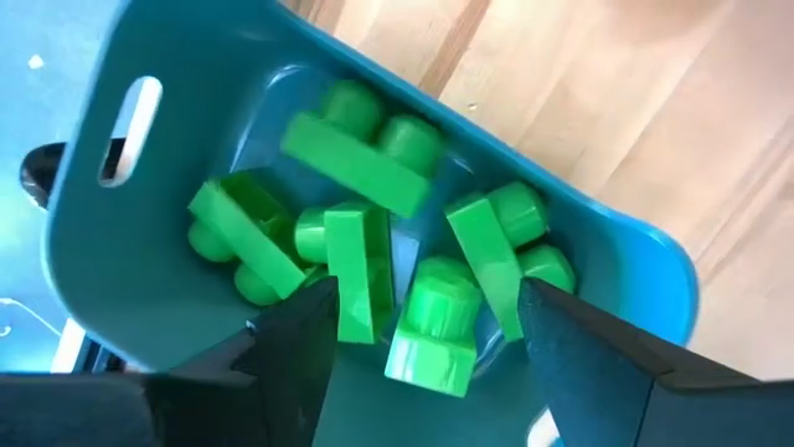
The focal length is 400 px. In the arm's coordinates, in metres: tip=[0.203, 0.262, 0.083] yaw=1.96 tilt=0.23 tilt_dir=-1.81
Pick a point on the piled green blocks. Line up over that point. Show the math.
Piled green blocks: at (374, 266)
Going straight down, the gripper lands at: (452, 241)
Offset right in the image ≈ -0.035 m
Offset up in the image ≈ -0.014 m
Image right, in the arm's axes = (cos(yaw), sin(yaw)) = (cos(1.96), sin(1.96)) = (-0.379, 0.925)
Image up, in the arm's axes = (-sin(yaw), cos(yaw)) = (-0.925, -0.379)
Move = offset right · image right + offset up · image up = -0.035 · (-0.379, 0.925) + (-0.014) · (-0.925, -0.379) = (0.026, -0.027) m
Target = tip + move = (0.203, 0.262) + (0.026, -0.027) = (0.229, 0.235) m
Length of the move = √(0.026² + (-0.027)²) = 0.037 m
Lined up to begin with (within 0.02 m)? 0.037 ≥ 0.02, so no
